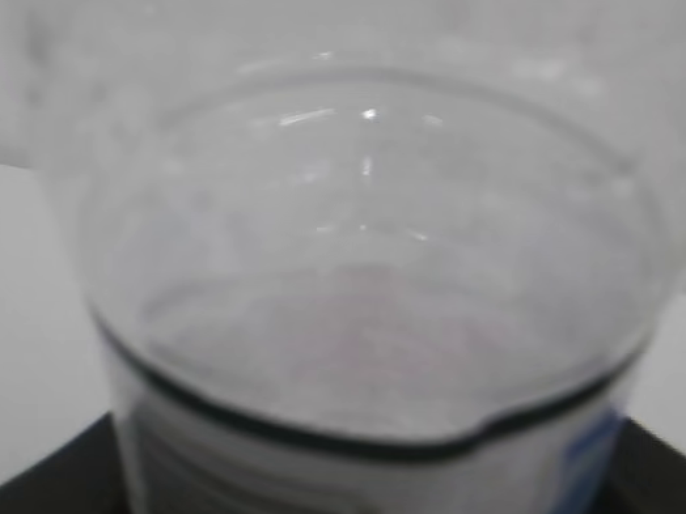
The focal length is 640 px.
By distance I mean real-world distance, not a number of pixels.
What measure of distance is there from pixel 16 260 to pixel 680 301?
0.389 m

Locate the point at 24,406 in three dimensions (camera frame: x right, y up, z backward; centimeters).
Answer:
(-13.5, -6.3, -28.3)

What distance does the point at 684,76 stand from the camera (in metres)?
0.349

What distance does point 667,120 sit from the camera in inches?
14.32

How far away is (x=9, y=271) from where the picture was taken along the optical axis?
1.162 ft

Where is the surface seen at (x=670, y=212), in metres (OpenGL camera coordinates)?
(0.199, 0.027, -0.387)

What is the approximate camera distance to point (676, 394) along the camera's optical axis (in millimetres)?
327

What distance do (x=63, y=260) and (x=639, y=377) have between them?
318 millimetres

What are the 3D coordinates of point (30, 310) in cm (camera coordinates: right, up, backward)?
(-15.6, -2.7, -33.1)

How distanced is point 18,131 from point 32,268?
132 mm

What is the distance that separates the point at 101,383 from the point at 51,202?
15.6 centimetres

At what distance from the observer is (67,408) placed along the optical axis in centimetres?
28.4

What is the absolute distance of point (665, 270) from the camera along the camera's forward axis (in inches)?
15.46

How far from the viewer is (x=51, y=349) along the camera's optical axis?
0.311 m

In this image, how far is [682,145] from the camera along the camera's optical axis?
1.207ft

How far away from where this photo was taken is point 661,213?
38.8 centimetres
